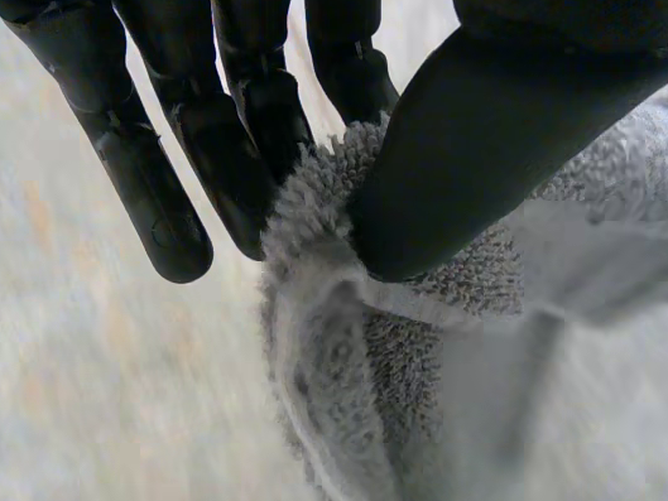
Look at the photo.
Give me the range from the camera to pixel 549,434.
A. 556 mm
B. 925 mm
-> A
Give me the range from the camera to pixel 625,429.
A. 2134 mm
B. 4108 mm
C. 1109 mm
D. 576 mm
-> D
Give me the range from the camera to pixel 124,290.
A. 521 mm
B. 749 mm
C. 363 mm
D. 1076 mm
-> A
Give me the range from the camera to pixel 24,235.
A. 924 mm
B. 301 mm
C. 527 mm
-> C
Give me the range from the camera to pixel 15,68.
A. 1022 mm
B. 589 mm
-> B
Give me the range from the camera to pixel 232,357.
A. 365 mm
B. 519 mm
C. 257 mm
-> B
